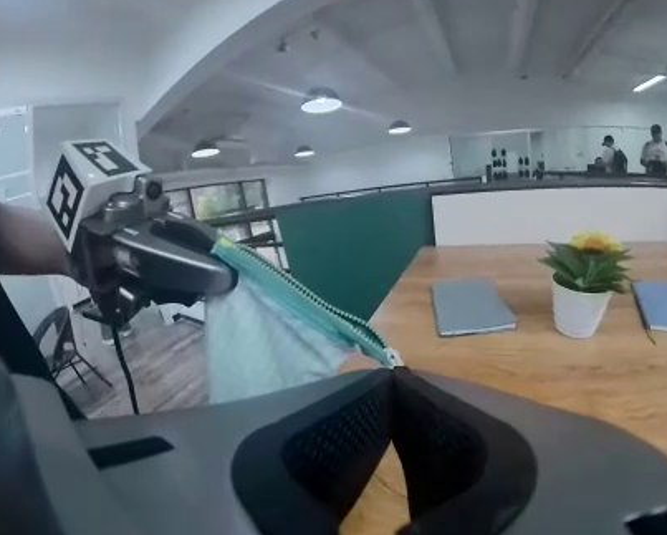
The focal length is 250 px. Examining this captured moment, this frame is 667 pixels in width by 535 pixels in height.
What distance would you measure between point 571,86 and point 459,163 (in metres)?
2.94

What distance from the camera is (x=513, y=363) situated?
310mm

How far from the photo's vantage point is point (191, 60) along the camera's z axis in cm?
149.6

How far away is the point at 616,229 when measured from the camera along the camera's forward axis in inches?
20.44

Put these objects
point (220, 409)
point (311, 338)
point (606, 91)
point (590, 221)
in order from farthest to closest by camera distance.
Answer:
point (606, 91) → point (590, 221) → point (311, 338) → point (220, 409)

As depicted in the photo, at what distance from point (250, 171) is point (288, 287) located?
20.171 feet

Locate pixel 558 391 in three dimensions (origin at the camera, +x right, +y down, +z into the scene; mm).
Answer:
(285, 178, 233)

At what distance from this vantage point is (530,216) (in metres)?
0.69

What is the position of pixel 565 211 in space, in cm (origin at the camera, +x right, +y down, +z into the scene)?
(78.4, -18.3, 61.3)

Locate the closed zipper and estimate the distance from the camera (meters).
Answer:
(297,305), 0.194 meters

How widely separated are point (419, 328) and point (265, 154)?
540.5cm

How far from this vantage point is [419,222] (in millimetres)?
962

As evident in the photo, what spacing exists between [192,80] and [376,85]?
336.2cm

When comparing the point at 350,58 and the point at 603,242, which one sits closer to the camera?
the point at 603,242

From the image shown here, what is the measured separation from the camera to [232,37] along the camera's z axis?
49.32 inches

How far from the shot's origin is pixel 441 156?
4.62 m

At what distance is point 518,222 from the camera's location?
2.364 ft

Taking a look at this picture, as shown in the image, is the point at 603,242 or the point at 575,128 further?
the point at 575,128
